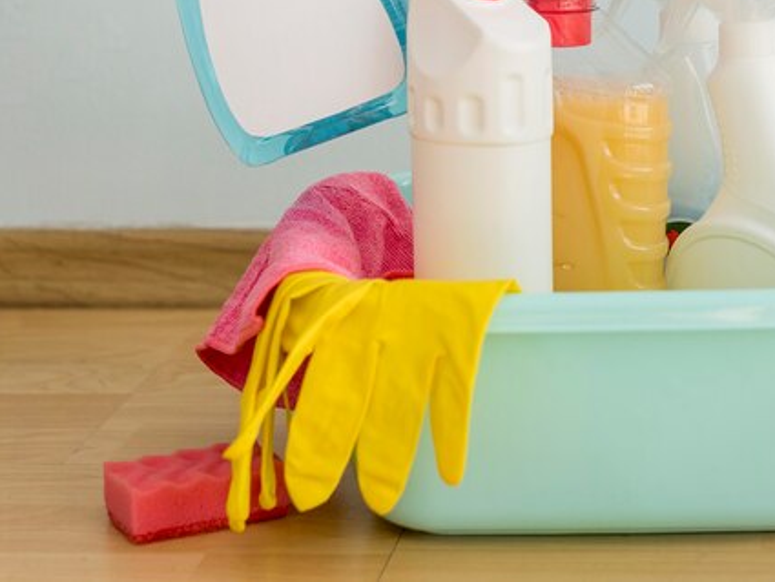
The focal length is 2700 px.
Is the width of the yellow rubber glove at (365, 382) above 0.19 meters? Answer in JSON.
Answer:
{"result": false}
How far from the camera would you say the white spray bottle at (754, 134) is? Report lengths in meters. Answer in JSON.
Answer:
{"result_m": 1.42}
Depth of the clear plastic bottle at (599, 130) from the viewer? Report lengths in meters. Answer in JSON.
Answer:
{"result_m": 1.45}
